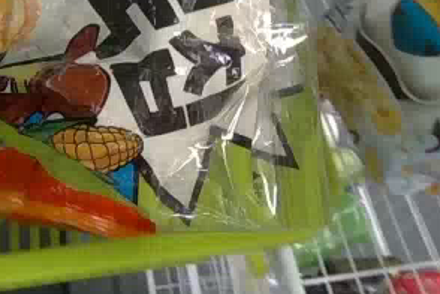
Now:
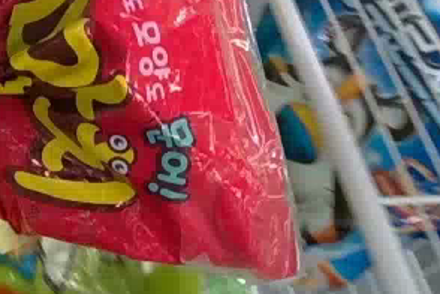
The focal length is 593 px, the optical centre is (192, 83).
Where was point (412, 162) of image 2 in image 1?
out of view
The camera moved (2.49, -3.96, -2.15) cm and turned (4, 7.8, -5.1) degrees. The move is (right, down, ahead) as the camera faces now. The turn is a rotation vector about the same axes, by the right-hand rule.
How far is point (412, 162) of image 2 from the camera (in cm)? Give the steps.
Match in image 1: out of view, so can't triangulate
Estimated depth: about 40.0 cm
